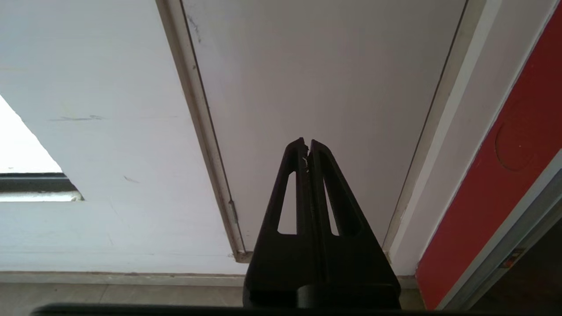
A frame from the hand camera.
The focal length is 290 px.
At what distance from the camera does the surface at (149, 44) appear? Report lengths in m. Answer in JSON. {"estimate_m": 0.531}
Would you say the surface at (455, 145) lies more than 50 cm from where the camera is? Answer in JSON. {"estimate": true}
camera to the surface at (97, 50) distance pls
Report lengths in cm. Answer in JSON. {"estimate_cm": 54.2}
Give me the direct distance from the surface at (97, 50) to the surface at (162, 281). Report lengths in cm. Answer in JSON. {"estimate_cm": 96.4}
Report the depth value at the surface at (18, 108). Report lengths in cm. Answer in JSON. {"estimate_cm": 63.8}
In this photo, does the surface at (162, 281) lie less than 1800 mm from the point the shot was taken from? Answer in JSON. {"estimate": true}
